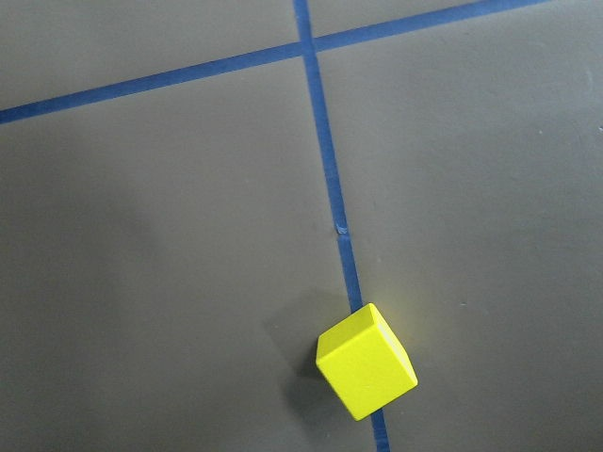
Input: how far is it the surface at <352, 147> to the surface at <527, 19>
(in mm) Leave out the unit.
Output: 145
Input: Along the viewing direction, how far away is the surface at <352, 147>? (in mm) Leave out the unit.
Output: 313
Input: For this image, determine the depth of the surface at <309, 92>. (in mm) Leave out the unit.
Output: 311
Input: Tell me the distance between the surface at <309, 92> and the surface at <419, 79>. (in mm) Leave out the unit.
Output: 77
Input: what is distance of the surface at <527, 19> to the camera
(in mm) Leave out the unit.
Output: 297
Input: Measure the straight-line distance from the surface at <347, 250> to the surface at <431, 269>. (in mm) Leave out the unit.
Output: 63
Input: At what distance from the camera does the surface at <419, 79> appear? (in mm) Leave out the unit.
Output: 305
